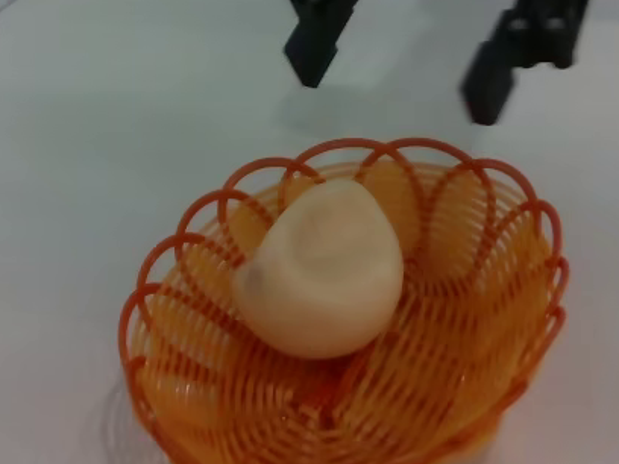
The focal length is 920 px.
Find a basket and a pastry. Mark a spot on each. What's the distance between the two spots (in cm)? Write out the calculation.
Basket: at (176, 361), depth: about 29.0 cm
Pastry: at (322, 270), depth: about 28.7 cm
Difference in the image plane: about 5.4 cm
Depth difference = 29.0 - 28.7 = 0.3 cm
Total distance = sqrt(difference in the image plane^2 + depth difference^2) = sqrt(5.4^2 + 0.3^2) = 5.4 cm
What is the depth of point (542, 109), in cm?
44.0
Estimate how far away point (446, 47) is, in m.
0.50
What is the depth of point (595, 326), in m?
0.32
